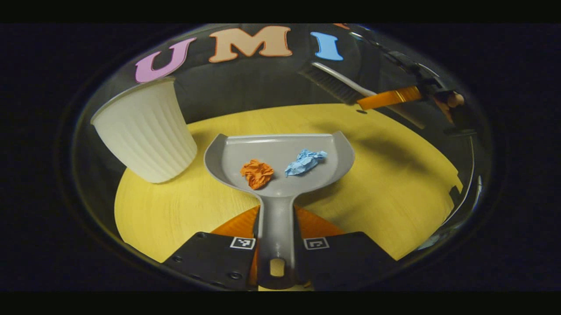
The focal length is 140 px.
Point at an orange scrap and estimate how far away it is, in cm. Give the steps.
Pixel: (256, 171)
Edges: (246, 180), (267, 164)
Size in the image = √((267 - 246)² + (180 - 164)²) = 26 px
Real size ≈ 3.5 cm
Distance = focal length × real size / size in the image = 140 × 3.5 / 26 = 18.8 cm
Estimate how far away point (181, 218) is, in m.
0.151
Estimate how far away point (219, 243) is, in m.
0.062
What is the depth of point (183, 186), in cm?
20.1
